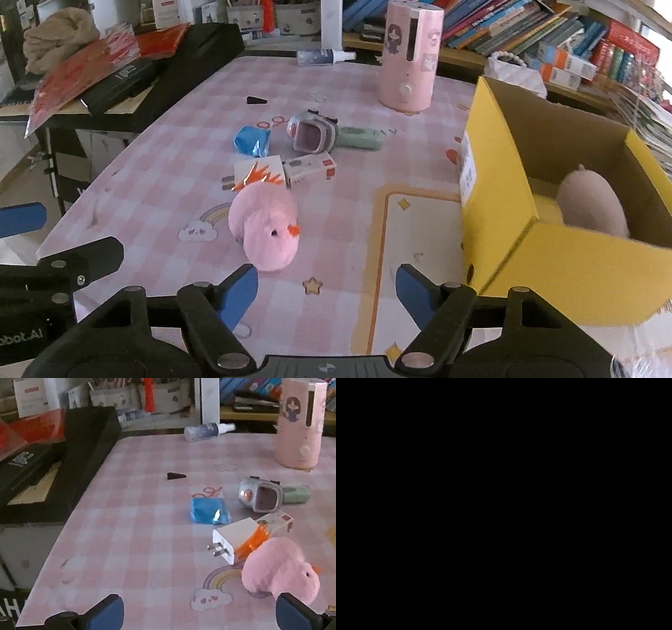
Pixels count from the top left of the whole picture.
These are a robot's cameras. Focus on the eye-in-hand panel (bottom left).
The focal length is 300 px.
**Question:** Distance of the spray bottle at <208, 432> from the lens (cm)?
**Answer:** 63.1

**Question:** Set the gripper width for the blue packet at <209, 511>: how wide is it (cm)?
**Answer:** 4.9

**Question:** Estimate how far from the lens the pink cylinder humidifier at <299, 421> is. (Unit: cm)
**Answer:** 47.1

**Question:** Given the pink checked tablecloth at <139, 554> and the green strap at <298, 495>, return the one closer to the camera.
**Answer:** pink checked tablecloth

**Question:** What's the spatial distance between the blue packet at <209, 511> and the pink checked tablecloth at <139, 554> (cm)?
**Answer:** 10.4

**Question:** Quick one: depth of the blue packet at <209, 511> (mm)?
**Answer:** 385

